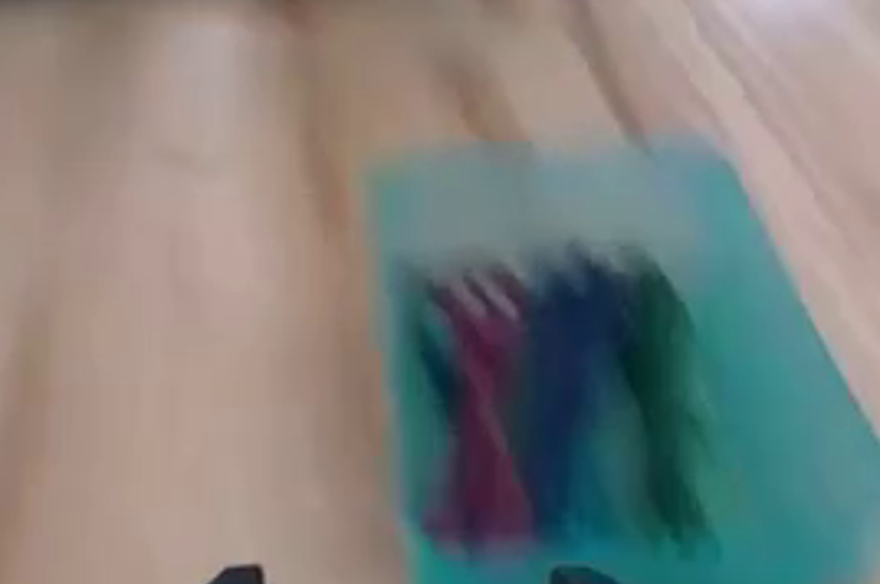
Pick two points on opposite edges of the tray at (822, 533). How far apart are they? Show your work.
Physical size ≈ 14.4 cm
Edges: (393, 420), (841, 380)
Size in pixels = √((841 - 393)² + (420 - 380)²) = 450 px
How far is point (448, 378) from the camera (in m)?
0.36
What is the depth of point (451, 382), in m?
0.36
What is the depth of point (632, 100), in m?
0.53
